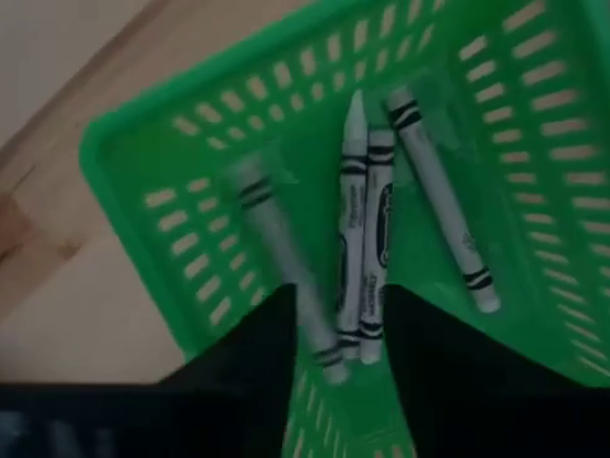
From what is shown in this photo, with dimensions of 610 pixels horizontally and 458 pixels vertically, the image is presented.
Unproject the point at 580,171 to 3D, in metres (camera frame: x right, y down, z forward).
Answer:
(0.070, -0.015, 0.104)

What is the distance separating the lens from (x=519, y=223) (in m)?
0.141

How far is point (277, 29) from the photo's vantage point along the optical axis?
8.6cm

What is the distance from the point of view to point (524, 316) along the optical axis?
0.149 metres

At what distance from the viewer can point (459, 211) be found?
137 mm

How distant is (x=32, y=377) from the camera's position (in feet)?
0.544

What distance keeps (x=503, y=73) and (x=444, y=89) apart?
24 millimetres

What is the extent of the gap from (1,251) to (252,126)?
0.112 m

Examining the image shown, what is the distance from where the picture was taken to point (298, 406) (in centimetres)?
13.3

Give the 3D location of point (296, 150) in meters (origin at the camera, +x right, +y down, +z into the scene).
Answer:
(-0.003, -0.027, 0.140)

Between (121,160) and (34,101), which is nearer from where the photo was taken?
(121,160)

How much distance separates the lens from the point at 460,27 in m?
0.118

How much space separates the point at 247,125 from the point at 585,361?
14.2 cm

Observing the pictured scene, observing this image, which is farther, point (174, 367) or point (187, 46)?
point (174, 367)

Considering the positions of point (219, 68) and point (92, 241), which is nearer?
point (219, 68)

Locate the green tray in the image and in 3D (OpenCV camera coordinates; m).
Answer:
(557,191), at (0.072, -0.011, 0.116)

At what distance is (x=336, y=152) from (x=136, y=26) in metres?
0.080

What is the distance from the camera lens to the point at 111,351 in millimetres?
162
